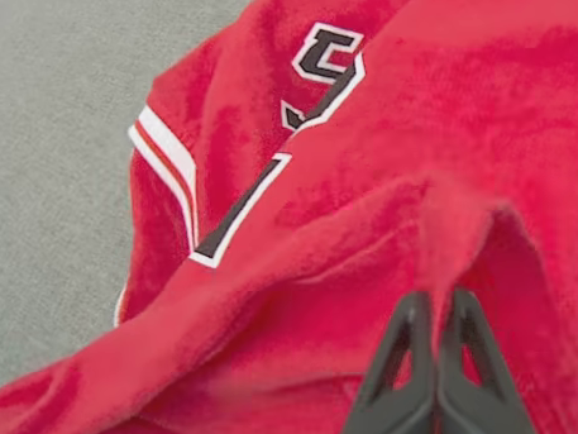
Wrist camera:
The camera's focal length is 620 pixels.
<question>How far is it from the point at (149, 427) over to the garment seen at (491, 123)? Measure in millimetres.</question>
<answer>Around 133 millimetres.</answer>
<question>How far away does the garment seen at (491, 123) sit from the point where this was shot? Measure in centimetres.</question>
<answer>It's about 19.6 centimetres away.</answer>
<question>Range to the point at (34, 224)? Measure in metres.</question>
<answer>Close to 0.372 metres.</answer>
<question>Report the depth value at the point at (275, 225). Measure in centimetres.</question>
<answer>It's 19.2 centimetres away.</answer>
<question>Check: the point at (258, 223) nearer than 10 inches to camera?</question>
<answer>yes</answer>
